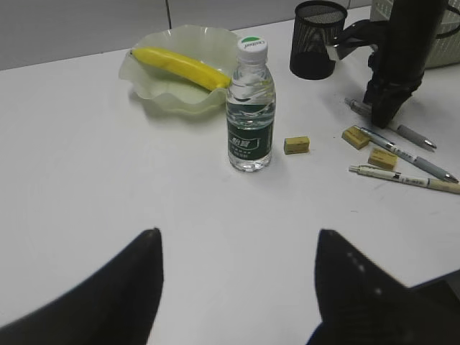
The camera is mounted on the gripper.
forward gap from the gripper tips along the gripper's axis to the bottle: 286 millimeters
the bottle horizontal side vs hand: right
